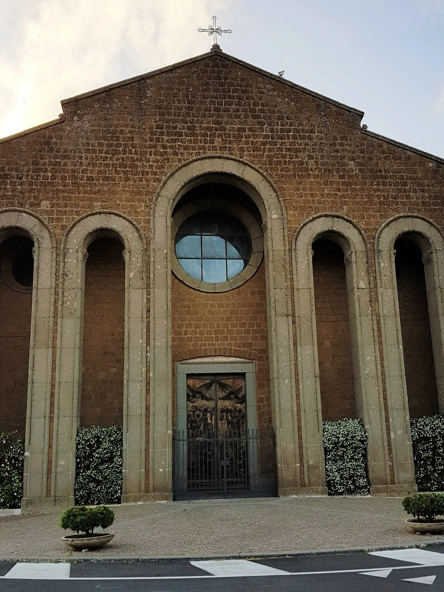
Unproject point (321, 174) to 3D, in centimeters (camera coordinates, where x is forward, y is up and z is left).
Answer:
(1933, 366, -301)

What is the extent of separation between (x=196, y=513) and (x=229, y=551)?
4.55 metres

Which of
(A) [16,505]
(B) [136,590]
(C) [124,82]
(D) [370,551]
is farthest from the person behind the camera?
(C) [124,82]

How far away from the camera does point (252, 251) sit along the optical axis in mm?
20453

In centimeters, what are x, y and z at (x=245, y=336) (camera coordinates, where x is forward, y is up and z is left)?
(1962, -122, -72)

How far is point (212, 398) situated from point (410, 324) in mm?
6633

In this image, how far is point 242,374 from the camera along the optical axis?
19.3 metres

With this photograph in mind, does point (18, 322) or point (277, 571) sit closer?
point (277, 571)

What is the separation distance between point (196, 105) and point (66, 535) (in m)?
12.9

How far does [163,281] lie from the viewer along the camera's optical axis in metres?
17.9

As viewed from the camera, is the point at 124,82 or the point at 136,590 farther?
the point at 124,82

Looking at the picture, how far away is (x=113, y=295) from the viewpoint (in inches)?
769

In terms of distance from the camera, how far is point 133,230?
59.7 feet

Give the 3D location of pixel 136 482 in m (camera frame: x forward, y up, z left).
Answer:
(16.41, -4.74, 2.18)

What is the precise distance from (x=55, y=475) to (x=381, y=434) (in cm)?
865

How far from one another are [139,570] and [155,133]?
13.6 metres

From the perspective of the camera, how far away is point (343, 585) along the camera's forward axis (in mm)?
7078

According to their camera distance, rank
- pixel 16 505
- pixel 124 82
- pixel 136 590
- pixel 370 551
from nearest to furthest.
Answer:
pixel 136 590, pixel 370 551, pixel 16 505, pixel 124 82

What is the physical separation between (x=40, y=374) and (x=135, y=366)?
8.09ft

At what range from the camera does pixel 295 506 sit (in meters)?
14.9

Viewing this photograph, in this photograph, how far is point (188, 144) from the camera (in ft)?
62.7

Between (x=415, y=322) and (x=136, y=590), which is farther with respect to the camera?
(x=415, y=322)

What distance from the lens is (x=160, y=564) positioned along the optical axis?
903 cm
